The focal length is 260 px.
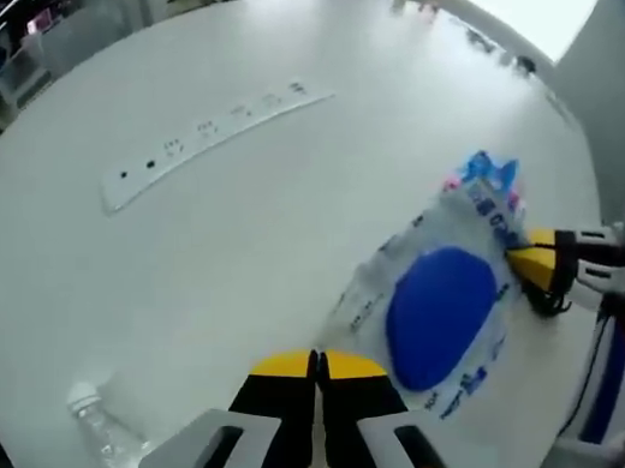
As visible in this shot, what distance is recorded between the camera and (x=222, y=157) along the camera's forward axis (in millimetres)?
232

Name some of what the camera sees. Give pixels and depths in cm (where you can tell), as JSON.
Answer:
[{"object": "long white power strip", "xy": [212, 131], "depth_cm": 24.5}, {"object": "white table", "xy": [202, 246], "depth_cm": 19.3}, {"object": "empty clear plastic bottle", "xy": [103, 438]}]

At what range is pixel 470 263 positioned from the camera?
159mm

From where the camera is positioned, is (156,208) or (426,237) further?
(156,208)

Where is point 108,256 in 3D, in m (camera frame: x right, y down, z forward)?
(-0.184, 0.018, 0.176)

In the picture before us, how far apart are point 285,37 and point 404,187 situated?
1.211ft

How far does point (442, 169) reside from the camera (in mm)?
268

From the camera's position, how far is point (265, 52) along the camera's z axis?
334mm

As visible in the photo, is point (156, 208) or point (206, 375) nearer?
point (206, 375)

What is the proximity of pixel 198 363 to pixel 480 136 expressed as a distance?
0.461 m

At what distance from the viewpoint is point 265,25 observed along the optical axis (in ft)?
1.291

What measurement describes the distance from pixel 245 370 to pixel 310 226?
12.6cm

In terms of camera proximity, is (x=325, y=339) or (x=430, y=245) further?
(x=430, y=245)

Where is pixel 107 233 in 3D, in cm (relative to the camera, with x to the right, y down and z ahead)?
(-19.3, -0.2, 18.3)

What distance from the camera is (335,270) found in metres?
0.200

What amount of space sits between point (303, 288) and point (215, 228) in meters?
0.087

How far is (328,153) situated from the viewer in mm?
250

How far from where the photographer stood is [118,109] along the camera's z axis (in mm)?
252
